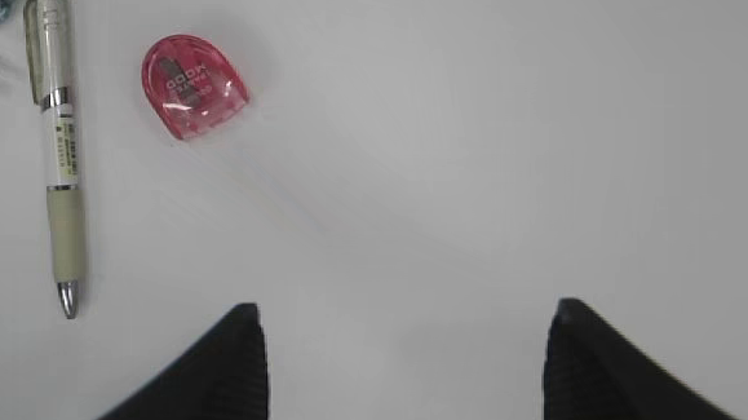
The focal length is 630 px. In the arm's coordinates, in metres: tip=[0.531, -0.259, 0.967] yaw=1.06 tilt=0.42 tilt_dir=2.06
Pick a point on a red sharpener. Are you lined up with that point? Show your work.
Red sharpener: pixel (193, 88)
Where the gripper would land: (307, 210)
Gap right in the image ≈ -0.048 m
Gap up in the image ≈ 0.055 m
Image right, in the arm's axes = (cos(yaw), sin(yaw)) = (cos(1.06), sin(1.06)) = (0.489, 0.872)
Image up, in the arm's axes = (-sin(yaw), cos(yaw)) = (-0.872, 0.489)
Move = gap right · image right + gap up · image up = -0.048 · (0.489, 0.872) + 0.055 · (-0.872, 0.489) = (-0.071, -0.015) m
New position = tip + move = (0.531, -0.259) + (-0.071, -0.015) = (0.460, -0.274) m
Length of the move = √((-0.071)² + (-0.015)²) = 0.073 m
Lined up (within 0.02 m)? 0.073 ≥ 0.02, so no
